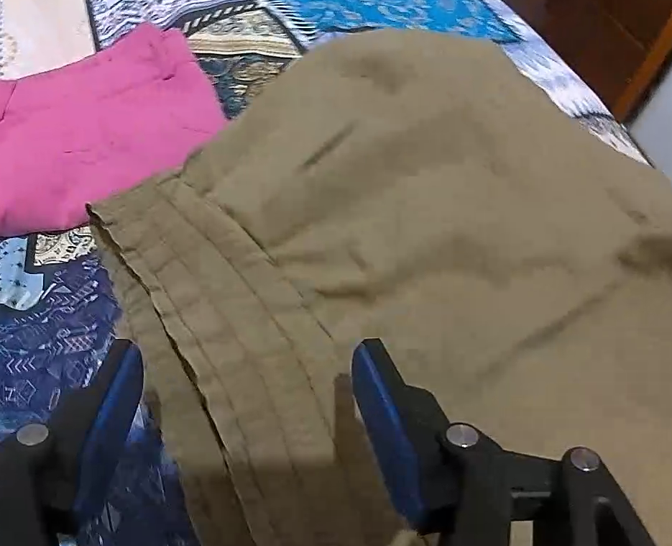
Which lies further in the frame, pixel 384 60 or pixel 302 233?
pixel 384 60

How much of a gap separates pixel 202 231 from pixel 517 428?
0.153 meters

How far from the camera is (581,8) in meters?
1.672

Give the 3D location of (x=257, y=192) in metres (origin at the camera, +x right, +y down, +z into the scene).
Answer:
(-0.035, -0.037, 0.197)

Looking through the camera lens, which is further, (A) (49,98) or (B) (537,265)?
(A) (49,98)

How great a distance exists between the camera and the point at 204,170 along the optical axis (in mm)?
225

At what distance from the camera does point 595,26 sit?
1.654 meters

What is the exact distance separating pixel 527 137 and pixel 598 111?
25.5 cm

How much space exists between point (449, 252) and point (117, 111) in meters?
0.264

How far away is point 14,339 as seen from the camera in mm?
199

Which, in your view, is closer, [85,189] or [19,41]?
[85,189]

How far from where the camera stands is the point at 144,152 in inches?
10.83

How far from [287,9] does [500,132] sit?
24.8 cm

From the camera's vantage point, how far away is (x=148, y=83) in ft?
0.982

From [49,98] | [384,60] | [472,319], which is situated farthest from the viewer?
[49,98]

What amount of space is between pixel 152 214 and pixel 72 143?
0.465ft

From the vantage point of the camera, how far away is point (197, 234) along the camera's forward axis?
190 mm

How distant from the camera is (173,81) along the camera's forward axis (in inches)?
11.74

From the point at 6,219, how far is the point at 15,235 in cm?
1.4

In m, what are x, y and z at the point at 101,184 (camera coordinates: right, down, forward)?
(-0.160, -0.060, 0.268)

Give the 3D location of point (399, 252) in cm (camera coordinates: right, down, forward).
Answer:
(2.5, -0.8, 17.4)

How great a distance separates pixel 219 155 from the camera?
0.230 meters

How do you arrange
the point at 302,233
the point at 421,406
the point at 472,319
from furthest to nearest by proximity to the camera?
the point at 302,233 > the point at 472,319 > the point at 421,406
